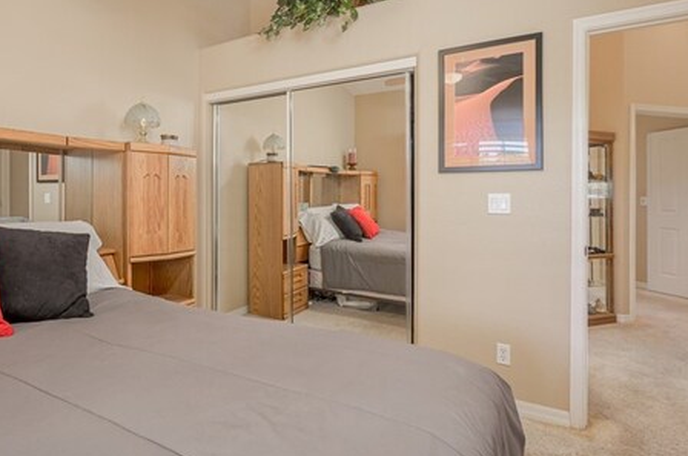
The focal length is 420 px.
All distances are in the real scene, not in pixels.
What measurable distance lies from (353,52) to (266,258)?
1756 millimetres

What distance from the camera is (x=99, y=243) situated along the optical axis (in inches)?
89.9

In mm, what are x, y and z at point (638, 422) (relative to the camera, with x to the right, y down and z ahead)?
(1526, 1012, 2450)

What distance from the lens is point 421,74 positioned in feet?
8.53

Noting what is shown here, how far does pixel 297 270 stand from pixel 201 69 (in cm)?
193

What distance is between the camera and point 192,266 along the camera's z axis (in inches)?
120

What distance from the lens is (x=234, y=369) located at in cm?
118

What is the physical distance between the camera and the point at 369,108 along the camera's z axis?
2899 millimetres

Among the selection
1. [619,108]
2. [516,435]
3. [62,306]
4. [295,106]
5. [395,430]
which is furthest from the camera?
[619,108]

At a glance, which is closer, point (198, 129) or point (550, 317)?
point (550, 317)

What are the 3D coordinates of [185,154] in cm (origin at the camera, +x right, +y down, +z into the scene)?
(-113, -53, 287)

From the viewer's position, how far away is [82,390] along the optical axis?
1003mm

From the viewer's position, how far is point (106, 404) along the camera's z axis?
0.94 m

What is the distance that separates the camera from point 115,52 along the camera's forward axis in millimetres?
2844

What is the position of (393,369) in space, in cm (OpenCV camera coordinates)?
(13, 39, 122)

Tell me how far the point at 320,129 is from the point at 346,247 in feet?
2.99

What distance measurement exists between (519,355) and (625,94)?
3336 millimetres

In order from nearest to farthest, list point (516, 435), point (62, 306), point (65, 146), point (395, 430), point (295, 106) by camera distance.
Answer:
1. point (395, 430)
2. point (516, 435)
3. point (62, 306)
4. point (65, 146)
5. point (295, 106)

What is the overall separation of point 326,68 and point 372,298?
166 centimetres

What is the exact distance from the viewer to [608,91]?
4.37 m

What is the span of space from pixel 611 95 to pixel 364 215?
3112 mm

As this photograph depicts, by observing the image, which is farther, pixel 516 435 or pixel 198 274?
pixel 198 274

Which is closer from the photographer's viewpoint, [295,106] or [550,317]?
[550,317]
